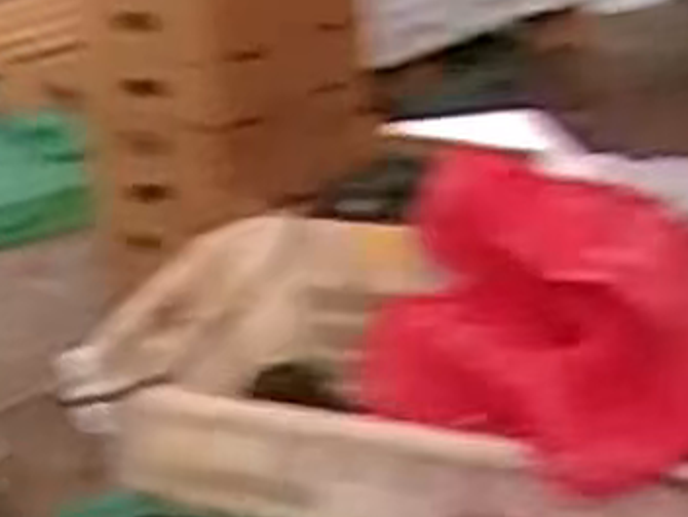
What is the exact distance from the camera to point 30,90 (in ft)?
9.575

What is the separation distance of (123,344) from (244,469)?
1.019ft

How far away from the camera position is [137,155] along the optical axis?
1911 millimetres

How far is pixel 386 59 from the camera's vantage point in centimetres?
247.8

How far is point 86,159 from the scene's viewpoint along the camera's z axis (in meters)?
2.471

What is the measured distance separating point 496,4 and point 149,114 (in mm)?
1009

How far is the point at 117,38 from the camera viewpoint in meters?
1.942

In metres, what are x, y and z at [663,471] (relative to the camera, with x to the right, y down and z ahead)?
(0.227, 0.152, 1.138)

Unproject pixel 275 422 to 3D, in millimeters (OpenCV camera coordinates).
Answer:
(-55, 130, 1227)

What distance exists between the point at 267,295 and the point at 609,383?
1.584 ft

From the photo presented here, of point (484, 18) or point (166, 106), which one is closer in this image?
point (166, 106)

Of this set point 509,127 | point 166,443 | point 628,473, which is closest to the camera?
point 628,473

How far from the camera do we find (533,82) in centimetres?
288.7

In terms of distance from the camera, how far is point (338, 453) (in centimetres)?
122.3

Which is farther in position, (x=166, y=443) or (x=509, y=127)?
(x=509, y=127)

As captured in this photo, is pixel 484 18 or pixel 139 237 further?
pixel 484 18

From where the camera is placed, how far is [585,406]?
1.152 m

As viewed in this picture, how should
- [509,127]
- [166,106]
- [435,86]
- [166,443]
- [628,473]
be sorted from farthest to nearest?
1. [435,86]
2. [509,127]
3. [166,106]
4. [166,443]
5. [628,473]

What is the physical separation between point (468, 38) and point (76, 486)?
127.4 cm

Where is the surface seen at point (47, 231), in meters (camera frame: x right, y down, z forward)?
(-0.451, -0.041, 2.313)

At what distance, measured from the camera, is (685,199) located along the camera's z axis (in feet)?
7.239

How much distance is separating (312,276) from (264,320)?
0.225 ft

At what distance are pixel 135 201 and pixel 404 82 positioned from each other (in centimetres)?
75.7
